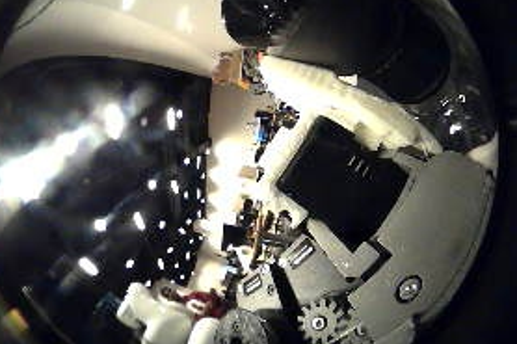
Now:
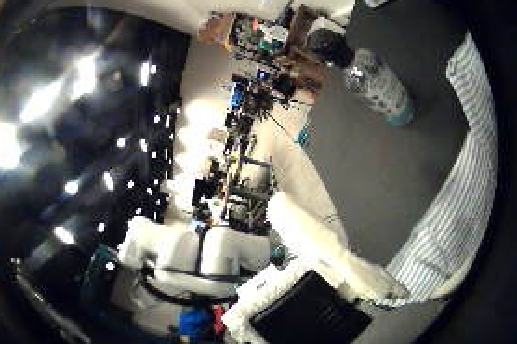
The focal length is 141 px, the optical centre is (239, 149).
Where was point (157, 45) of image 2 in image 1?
[180, 90]
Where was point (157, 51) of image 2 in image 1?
[181, 96]
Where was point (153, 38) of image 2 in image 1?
[176, 83]
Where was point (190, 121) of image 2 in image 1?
[220, 161]
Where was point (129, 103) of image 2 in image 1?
[157, 146]
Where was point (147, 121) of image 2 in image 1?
[178, 163]
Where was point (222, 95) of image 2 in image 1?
[249, 133]
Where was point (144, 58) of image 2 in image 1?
[169, 103]
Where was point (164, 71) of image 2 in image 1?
[190, 115]
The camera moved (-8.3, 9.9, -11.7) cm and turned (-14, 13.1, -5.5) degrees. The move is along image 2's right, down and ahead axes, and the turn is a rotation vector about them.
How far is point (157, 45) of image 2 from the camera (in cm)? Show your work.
Match in image 1: (180, 90)
Lens distortion: too large to triangulate
Estimated depth ≈ 341.4 cm
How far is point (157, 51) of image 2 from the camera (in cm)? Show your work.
Match in image 1: (181, 96)
Lens distortion: too large to triangulate
Estimated depth ≈ 353.7 cm
